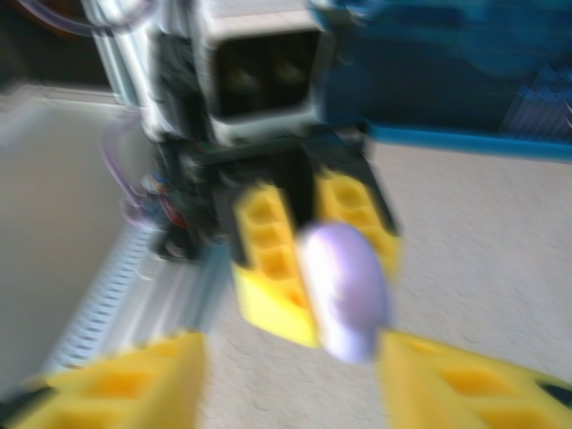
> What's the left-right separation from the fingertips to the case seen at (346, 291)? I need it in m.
0.016 meters to the right or so.
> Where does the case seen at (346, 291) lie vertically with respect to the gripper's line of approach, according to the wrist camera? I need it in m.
0.007 meters up in the tool frame.
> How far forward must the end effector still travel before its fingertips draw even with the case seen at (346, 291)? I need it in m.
Around 0.015 meters forward.
